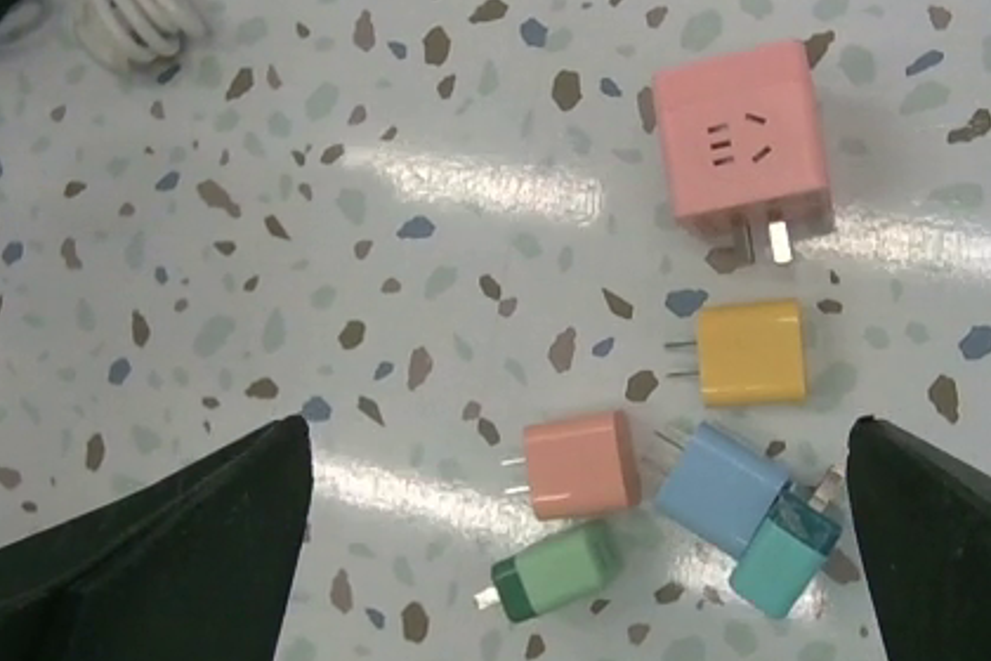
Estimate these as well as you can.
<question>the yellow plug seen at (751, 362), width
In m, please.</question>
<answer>0.041 m</answer>
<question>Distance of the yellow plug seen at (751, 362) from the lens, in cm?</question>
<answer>37.3 cm</answer>
